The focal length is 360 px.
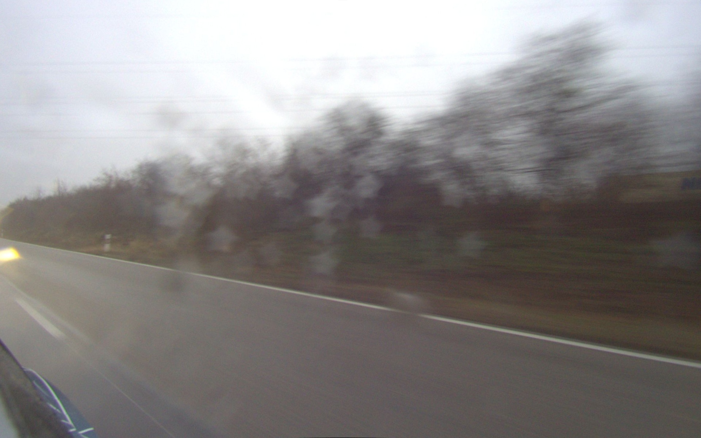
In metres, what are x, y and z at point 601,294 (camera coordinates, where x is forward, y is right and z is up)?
(6.79, 4.79, -1.40)

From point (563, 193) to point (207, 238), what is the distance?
604 inches

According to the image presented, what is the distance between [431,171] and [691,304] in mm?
7347

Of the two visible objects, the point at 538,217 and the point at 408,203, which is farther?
the point at 408,203

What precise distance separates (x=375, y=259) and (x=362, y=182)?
373 centimetres

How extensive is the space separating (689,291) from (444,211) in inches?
211

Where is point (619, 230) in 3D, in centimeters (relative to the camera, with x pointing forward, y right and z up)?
(776, 585, -26)

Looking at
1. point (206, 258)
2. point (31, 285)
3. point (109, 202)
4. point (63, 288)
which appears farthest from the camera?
point (109, 202)

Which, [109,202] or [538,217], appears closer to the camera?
[538,217]

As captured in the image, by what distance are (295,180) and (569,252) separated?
34.3 ft

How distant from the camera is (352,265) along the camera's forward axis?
35.6 ft

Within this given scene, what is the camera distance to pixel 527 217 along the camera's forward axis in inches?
360

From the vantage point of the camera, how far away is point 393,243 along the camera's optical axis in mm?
10737

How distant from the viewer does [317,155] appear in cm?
1502

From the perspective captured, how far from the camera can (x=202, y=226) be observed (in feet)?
65.6

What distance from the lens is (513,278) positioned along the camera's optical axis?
8027 millimetres

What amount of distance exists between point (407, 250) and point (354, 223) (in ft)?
9.02

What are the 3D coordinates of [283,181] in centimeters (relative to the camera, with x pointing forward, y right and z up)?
(1554, -261, 148)

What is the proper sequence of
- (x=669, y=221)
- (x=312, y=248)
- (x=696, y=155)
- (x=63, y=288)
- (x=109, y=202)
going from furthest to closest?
(x=109, y=202) > (x=312, y=248) > (x=63, y=288) > (x=696, y=155) > (x=669, y=221)

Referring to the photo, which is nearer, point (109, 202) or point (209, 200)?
point (209, 200)

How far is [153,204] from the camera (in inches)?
988

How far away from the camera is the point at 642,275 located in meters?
6.74

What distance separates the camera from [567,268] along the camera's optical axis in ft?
24.8
